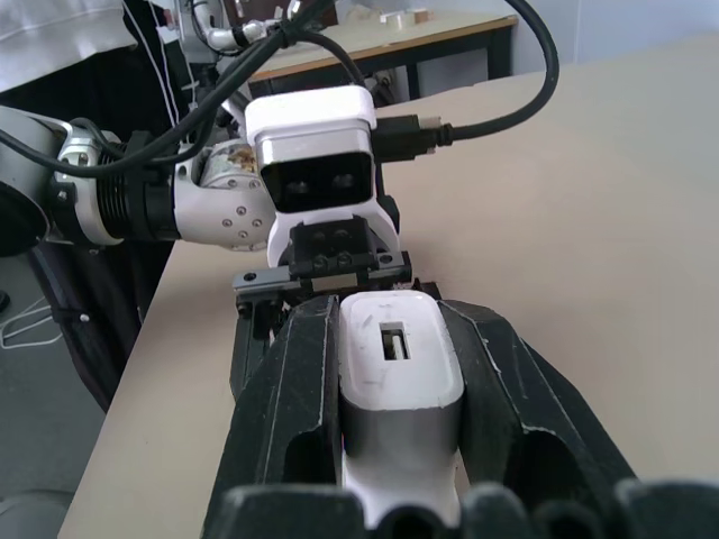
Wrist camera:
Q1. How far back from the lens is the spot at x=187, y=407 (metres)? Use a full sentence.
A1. The estimated depth of the spot at x=187, y=407 from the camera is 0.229 m.

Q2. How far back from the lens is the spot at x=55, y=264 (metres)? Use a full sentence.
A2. The estimated depth of the spot at x=55, y=264 from the camera is 0.666 m.

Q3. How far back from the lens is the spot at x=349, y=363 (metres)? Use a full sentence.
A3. The estimated depth of the spot at x=349, y=363 from the camera is 0.081 m.

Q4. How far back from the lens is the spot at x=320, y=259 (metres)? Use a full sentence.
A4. The estimated depth of the spot at x=320, y=259 from the camera is 0.182 m.

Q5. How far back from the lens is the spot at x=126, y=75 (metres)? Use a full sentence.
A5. The estimated depth of the spot at x=126, y=75 from the camera is 0.891 m.

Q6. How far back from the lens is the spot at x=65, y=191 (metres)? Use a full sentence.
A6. The estimated depth of the spot at x=65, y=191 from the camera is 0.237 m.

